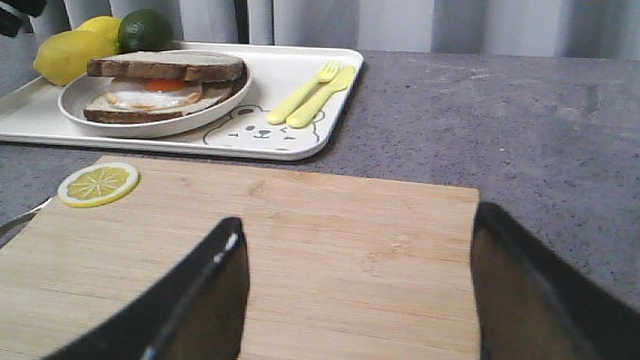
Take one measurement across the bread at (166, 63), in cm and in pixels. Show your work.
Actual size ≈ 15.7 cm
Endpoints: (91, 60), (243, 68)
Size in pixels = √((243 − 91)² + (68 − 60)²) = 152 px
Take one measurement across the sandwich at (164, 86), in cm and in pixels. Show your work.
Actual size ≈ 14.4 cm
Endpoints: (106, 88), (244, 84)
Size in pixels = √((244 − 106)² + (88 − 84)²) = 138 px
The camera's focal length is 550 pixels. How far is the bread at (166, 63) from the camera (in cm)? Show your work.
Distance from the camera = focal length × actual size ÷ size in pixels = 550 × 15.7 ÷ 152 = 56.8 cm
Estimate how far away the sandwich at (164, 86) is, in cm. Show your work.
Distance from the camera = focal length × actual size ÷ size in pixels = 550 × 14.4 ÷ 138 = 57.4 cm
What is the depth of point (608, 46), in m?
0.725
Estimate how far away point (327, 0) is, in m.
0.776
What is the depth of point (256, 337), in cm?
30.6
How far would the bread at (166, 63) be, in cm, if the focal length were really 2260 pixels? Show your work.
Distance from the camera = focal length × actual size ÷ size in pixels = 2260 × 15.7 ÷ 152 = 233.4 cm
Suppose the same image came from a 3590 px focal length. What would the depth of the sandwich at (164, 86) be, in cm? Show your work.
Distance from the camera = focal length × actual size ÷ size in pixels = 3590 × 14.4 ÷ 138 = 374.6 cm
